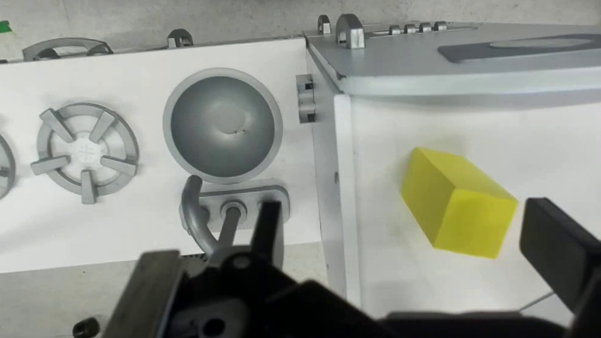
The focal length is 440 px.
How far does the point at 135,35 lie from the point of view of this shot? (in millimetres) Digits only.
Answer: 1055
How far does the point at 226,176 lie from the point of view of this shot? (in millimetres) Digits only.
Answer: 647
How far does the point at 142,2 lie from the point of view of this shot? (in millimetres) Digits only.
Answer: 1030
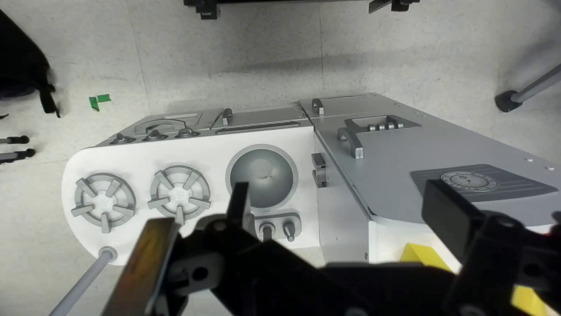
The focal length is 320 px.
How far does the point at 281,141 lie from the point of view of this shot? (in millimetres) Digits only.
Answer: 721
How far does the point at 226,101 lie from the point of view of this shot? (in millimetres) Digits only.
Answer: 1158
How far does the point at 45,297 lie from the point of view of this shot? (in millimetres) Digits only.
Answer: 1403
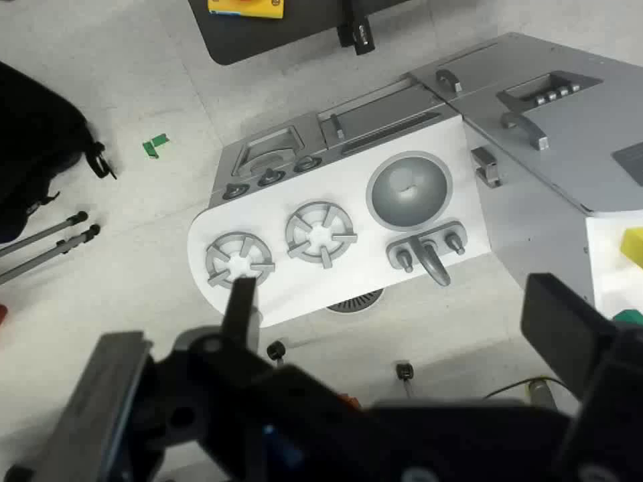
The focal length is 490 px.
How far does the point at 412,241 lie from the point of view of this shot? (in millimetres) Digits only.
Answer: 962
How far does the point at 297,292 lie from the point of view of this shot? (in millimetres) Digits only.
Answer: 1027
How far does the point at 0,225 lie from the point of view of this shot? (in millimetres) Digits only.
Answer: 1099
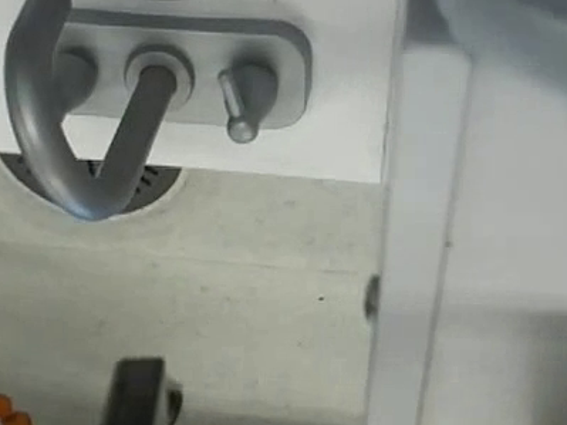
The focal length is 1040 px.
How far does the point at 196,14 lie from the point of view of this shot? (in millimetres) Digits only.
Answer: 572
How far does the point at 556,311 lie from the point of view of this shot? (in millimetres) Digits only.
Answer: 161
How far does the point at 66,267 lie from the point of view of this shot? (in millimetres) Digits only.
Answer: 1360
